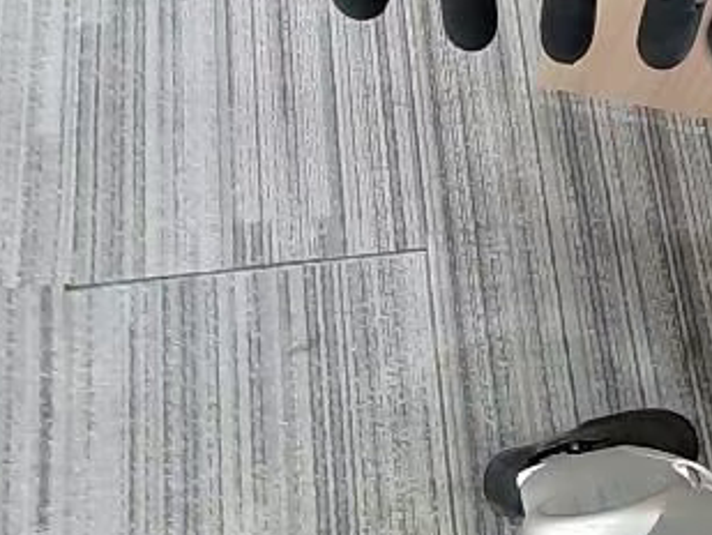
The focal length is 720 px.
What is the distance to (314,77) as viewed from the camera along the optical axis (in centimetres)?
69.8

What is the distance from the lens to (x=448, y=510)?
0.601 meters

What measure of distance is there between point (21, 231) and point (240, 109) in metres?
0.209

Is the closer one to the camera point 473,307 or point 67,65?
point 473,307

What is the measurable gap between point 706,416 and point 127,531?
0.477 m

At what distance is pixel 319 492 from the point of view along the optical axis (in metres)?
0.618

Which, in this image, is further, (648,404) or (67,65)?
(67,65)

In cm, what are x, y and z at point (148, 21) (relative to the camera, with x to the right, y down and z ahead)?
(-19.1, -23.4, 73.3)

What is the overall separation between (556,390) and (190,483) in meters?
0.304

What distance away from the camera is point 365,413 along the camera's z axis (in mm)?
626

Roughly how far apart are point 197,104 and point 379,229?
0.206 m

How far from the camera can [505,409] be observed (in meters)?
0.611

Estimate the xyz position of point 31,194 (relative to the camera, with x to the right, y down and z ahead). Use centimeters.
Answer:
(-27.4, -6.6, 70.7)

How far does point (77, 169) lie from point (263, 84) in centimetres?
17.7

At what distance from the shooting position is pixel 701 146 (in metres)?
0.632

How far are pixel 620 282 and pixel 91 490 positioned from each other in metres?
0.463

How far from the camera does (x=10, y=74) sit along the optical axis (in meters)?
0.738

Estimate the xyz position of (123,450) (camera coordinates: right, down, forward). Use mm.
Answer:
(-179, 145, 646)

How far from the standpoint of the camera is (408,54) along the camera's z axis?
69.1cm

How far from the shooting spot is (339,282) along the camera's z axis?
0.652 metres
